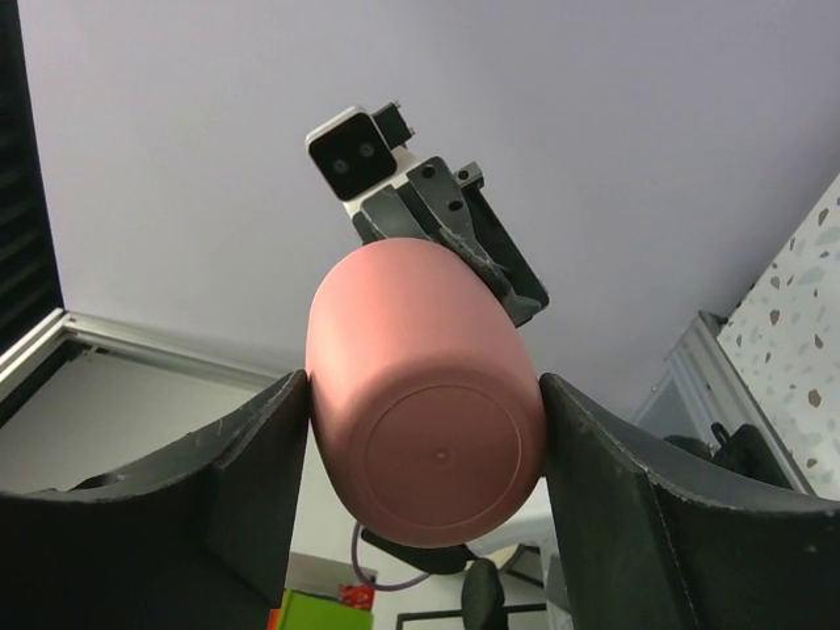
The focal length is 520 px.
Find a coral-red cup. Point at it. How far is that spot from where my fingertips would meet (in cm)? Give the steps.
Where the fingertips would meet: pixel (425, 385), depth ≈ 14.9 cm
Coral-red cup: pixel (429, 416), depth ≈ 11.4 cm
Ahead = object depth − fingertip depth = 11.4 − 14.9 = -3.5 cm
Right of the fingertips ≈ 0.1 cm
Down from the fingertips ≈ 0.3 cm
Total distance = √(ahead² + right² + down²) = √((-3.5)² + 0.1² + 0.3²) = 3.5 cm
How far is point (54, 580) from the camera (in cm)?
5.2
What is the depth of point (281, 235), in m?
0.69
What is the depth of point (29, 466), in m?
2.50
